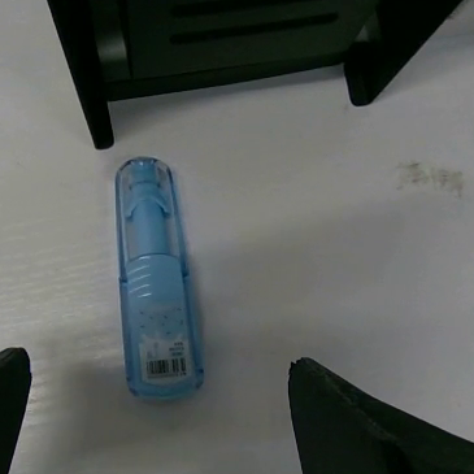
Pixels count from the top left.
(1) will need to grip the blue pen, how wide is it
1: 2.4 cm 2: 4.4 cm
Solution: 1
(2) Camera-to-blue pen range?
1: 17.3 cm 2: 10.4 cm
Solution: 1
(3) Okay, and how long is the blue pen?
1: 8.5 cm 2: 15.6 cm
Solution: 1
